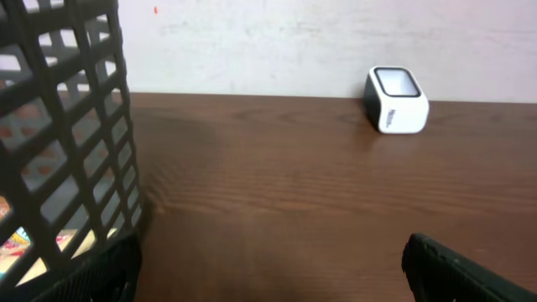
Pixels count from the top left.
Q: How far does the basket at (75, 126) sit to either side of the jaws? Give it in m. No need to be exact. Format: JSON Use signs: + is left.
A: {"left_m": 0.11}
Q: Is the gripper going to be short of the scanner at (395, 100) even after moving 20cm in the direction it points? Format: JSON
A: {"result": true}
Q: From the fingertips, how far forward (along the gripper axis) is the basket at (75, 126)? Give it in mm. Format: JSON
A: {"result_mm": 76}
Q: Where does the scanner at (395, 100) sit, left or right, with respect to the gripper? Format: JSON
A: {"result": "right"}
